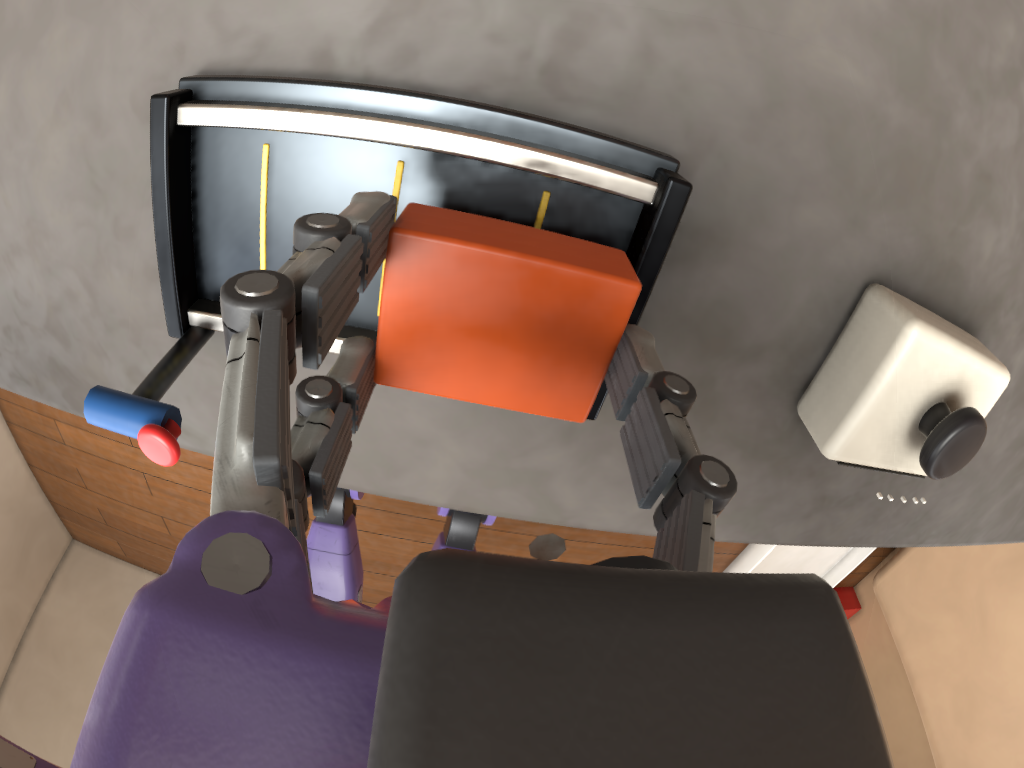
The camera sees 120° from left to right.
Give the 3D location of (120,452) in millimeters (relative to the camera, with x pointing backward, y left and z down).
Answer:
(-1394, 1447, 253)

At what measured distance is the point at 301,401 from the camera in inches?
5.41

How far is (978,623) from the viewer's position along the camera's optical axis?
1.046 metres

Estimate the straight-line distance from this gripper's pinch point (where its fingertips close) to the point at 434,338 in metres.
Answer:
0.022

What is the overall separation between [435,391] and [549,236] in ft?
0.220

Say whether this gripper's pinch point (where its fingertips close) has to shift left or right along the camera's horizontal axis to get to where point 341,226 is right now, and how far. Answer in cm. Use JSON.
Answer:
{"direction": "left", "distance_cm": 3.7}

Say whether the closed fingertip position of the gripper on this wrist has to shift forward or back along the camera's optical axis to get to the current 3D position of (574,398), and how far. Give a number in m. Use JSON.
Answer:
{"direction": "forward", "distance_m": 0.020}

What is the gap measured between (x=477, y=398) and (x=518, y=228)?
0.201 feet

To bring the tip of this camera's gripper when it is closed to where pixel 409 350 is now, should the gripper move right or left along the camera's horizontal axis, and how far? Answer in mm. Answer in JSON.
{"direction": "left", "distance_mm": 30}

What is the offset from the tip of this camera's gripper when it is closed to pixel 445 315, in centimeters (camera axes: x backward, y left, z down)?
(0.0, 1.7, -1.1)

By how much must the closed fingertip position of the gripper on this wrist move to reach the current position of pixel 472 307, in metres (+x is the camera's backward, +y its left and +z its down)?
(0.001, 0.008, -0.013)

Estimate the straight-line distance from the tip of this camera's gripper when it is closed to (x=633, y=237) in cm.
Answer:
8.4

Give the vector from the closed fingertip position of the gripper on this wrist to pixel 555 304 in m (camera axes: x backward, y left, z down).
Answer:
(0.002, -0.018, -0.014)

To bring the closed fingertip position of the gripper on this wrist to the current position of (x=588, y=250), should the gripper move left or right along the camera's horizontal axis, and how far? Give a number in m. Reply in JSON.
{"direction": "right", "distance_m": 0.030}

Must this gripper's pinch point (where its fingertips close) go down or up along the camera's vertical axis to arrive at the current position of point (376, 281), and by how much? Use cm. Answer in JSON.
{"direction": "up", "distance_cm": 3.5}

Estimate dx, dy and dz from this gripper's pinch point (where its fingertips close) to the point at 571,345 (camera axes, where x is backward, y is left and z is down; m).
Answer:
(-0.007, -0.024, -0.001)

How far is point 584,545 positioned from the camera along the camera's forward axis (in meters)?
1.605

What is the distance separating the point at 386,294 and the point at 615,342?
0.249 feet

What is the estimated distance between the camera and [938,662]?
45.50 inches

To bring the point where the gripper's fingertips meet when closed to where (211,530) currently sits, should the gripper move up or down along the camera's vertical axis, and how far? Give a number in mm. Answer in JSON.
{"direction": "down", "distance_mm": 27}
